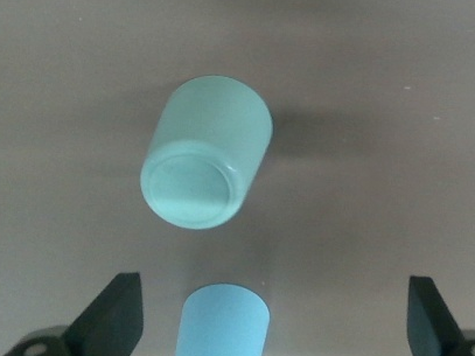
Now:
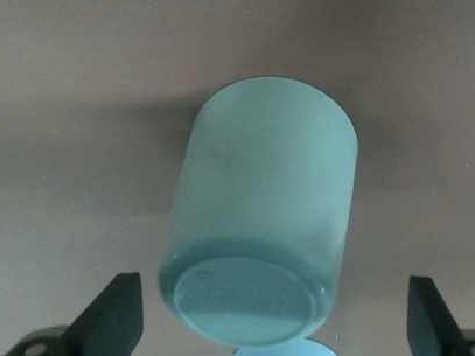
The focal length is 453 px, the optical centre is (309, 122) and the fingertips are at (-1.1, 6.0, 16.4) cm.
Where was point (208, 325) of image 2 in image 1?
[168, 207]
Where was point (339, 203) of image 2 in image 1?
[254, 145]
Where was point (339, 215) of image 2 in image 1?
[254, 151]
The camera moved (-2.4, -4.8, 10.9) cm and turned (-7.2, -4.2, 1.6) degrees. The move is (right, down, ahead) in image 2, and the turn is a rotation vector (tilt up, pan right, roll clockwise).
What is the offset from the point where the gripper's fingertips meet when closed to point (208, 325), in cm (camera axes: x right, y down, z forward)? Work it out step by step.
In image 1: (168, 207)
Lens distortion: small
Corrected for the turn = (168, 207) rotated by (7.2, 4.2, -1.6) degrees = (207, 151)
Disparity in y = 151 − 325 = -174 px
Pixels from centre = 151 − 122 = 29 px
Depth = (focal length × move down − pixels from centre × move ahead) / disparity = (453 × (-4.8) − 29 × 10.9) / (-174) = (-2174.4 − 316.1) / (-174) = -2490.5 / (-174) = 14.3 cm
Right of the camera = (x − centre x) × depth / focal length = (208 − 309) × 14.3 / 453 = -3.2 cm
Down from the camera = (y − centre y) × depth / focal length = (325 − 122) × 14.3 / 453 = 6.4 cm
From the fingertips = (right, down, depth) − fingertips = (-3.2, 6.4, 14.3) − (-1.1, 6.0, 16.4) = (-2.1, 0.4, -2.1) cm
Between the fingers? maybe
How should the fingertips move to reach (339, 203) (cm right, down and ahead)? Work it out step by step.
In image 1: (254, 145)
Lens distortion: small
Corrected for the turn = (254, 145) rotated by (7.2, 4.2, -1.6) degrees = (287, 89)
Disparity in y = 89 − 203 = -114 px
Pixels from centre = 89 − 122 = -33 px
Depth = (focal length × move down − pixels from centre × move ahead) / disparity = (453 × (-4.8) − (-33) × 10.9) / (-114) = (-2174.4 − (-359.7)) / (-114) = -1814.7 / (-114) = 15.9 cm
Right of the camera = (x − centre x) × depth / focal length = (339 − 309) × 15.9 / 453 = 1.1 cm
Down from the camera = (y − centre y) × depth / focal length = (203 − 122) × 15.9 / 453 = 2.8 cm
From the fingertips = (right, down, depth) − fingertips = (1.1, 2.8, 15.9) − (-1.1, 6.0, 16.4) = (2.2, -3.2, -0.5) cm
Between the fingers? no
